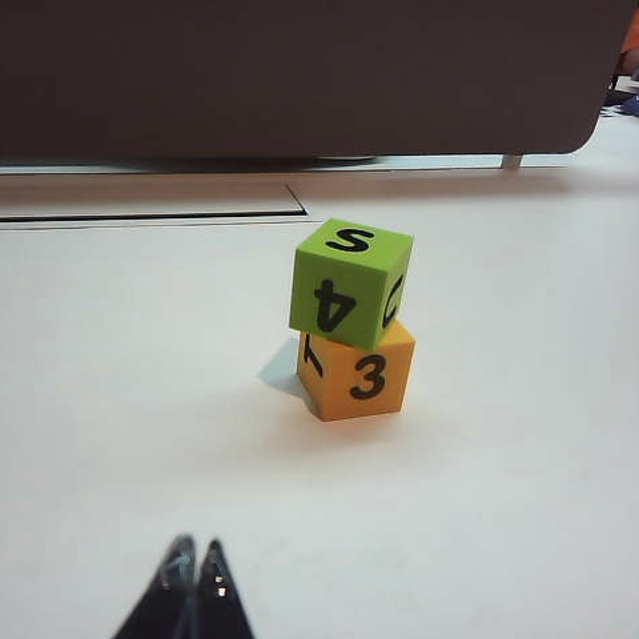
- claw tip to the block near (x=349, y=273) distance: 9.1in
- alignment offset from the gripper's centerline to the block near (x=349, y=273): 2.1in right, 2.0in down
